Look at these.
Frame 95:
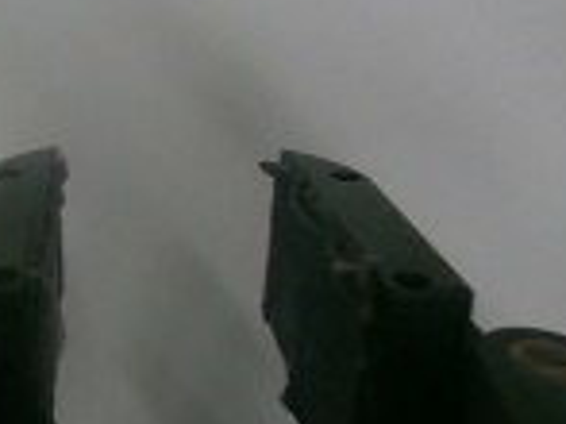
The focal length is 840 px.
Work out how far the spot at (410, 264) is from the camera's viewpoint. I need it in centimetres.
~8.2 cm.
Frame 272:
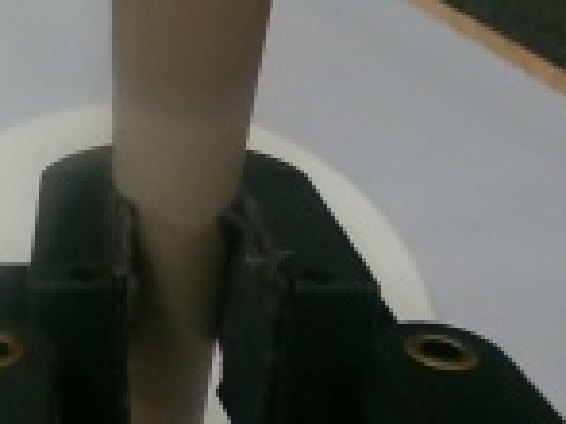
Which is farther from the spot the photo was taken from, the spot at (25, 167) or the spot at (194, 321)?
The spot at (25, 167).
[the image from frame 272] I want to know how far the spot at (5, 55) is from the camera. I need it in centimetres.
~40.0 cm.
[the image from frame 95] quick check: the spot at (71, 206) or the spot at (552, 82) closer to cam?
The spot at (71, 206).
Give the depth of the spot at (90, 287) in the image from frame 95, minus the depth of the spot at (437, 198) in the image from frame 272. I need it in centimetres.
-24.6 cm.
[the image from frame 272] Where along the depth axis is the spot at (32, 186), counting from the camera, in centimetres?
~33.5 cm.
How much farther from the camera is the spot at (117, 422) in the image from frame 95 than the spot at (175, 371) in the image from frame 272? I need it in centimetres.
4.2 cm.
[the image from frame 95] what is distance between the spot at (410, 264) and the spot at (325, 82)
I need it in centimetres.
~9.3 cm.
